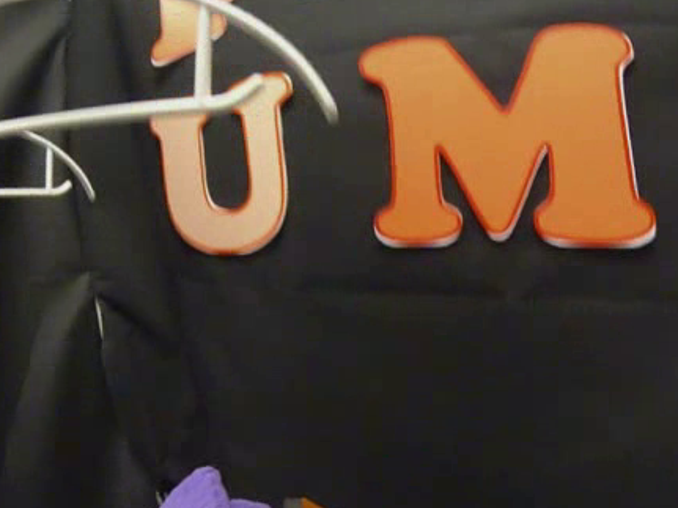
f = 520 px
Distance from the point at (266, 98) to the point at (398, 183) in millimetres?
About 284 millimeters

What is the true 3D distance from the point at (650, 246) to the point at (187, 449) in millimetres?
About 934 millimeters

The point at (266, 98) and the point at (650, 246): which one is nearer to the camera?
The point at (650, 246)

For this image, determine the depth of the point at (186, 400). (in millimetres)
About 939 millimeters

